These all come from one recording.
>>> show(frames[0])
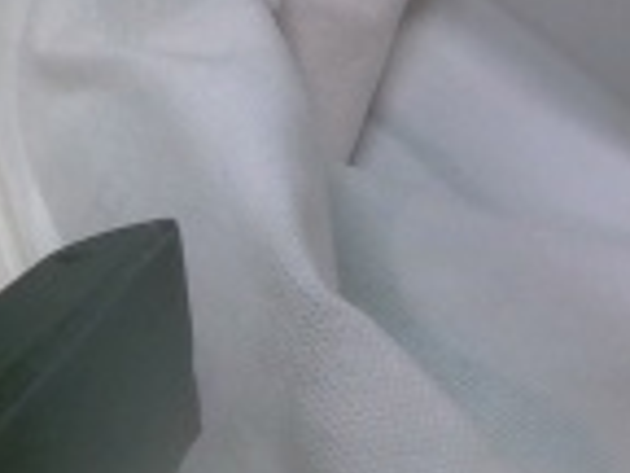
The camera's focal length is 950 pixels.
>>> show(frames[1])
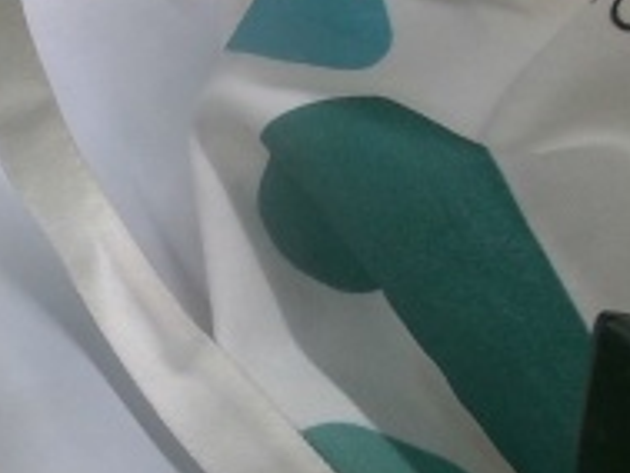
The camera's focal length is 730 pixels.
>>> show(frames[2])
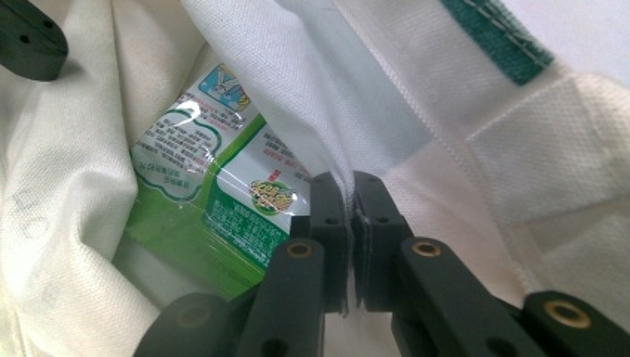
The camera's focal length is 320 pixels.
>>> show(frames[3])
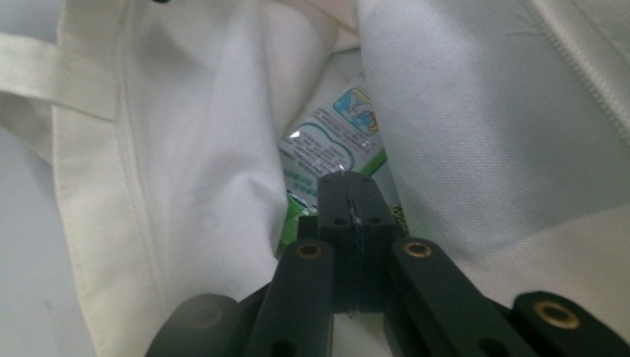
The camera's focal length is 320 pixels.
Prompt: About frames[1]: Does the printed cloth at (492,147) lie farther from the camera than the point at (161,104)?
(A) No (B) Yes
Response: A

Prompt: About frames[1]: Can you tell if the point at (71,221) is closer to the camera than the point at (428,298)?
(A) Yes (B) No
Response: B

